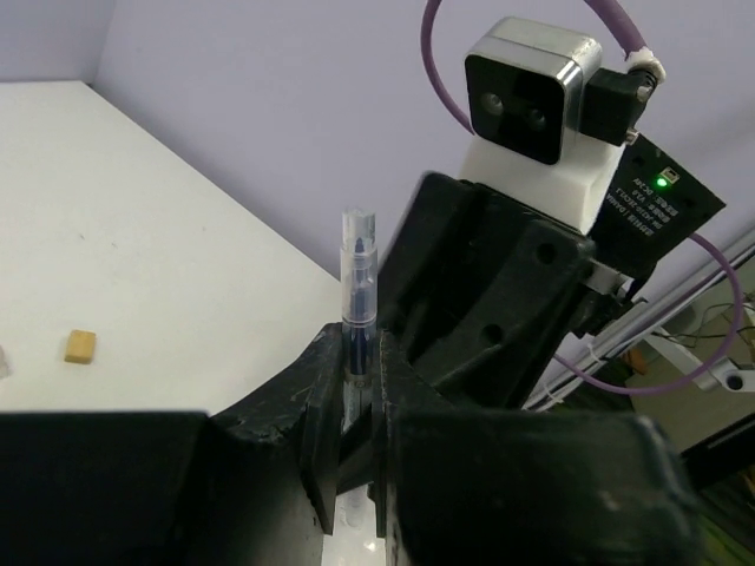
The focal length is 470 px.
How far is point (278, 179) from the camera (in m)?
0.826
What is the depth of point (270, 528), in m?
0.064
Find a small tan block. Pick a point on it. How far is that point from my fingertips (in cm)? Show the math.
Where the fingertips would meet: at (358, 339), depth ≈ 14.9 cm
Small tan block: at (79, 350), depth ≈ 45.5 cm
Forward = object depth - fingertip depth = 45.5 - 14.9 = 30.6 cm
Right of the fingertips ≈ -28.9 cm
Down from the fingertips ≈ 4.6 cm
Total distance = √(forward² + right² + down²) = √(30.6² + (-28.9)² + 4.6²) = 42.3 cm
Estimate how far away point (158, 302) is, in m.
0.569
